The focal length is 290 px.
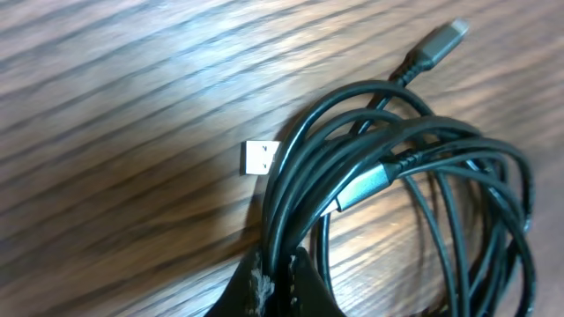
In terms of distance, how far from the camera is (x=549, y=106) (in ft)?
0.520

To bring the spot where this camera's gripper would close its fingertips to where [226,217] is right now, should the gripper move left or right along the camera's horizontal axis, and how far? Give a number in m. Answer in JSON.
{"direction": "left", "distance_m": 0.019}

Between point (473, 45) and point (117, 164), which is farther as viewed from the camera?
point (473, 45)

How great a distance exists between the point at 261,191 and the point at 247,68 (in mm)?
45

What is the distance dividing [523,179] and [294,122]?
127mm

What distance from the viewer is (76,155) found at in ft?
0.285

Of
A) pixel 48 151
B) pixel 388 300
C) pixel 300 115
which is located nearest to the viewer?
pixel 48 151

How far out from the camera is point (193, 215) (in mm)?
100

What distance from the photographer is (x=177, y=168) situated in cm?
9.7

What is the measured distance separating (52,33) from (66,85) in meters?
0.015

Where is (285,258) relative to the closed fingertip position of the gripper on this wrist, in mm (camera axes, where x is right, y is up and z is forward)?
(2, 2, -5)

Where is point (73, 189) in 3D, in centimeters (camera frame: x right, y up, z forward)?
(-6.4, -0.9, 8.7)

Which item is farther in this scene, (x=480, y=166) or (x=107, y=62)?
(x=480, y=166)

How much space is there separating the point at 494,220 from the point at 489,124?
0.048m

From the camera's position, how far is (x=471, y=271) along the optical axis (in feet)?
0.483

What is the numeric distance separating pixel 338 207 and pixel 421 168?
3.8 centimetres

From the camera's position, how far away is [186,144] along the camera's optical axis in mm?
97

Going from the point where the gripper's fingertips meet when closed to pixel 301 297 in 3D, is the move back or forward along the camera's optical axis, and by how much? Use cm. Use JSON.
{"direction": "back", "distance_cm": 3.3}

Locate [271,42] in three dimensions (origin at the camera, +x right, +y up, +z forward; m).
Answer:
(-0.004, 0.042, 0.104)

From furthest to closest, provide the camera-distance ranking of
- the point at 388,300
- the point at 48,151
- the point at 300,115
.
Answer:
the point at 388,300 > the point at 300,115 > the point at 48,151

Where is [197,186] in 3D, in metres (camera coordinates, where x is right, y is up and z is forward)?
(-0.029, -0.009, 0.099)

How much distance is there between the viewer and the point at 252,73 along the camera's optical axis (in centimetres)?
10.2

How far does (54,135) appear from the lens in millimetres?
84

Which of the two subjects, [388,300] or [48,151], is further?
[388,300]

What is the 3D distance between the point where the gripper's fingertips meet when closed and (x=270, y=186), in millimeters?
25

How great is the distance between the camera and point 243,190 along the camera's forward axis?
10.5 centimetres
